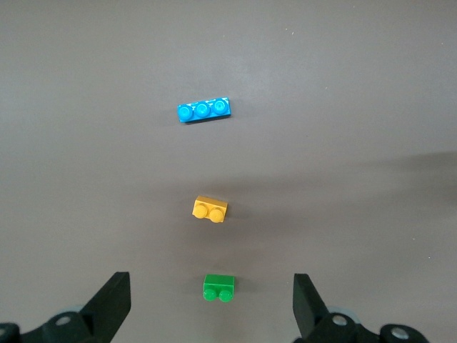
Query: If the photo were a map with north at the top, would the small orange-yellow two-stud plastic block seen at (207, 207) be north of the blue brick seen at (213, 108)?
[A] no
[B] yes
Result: A
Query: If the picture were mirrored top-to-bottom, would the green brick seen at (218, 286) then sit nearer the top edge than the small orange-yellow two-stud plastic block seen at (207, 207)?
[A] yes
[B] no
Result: A
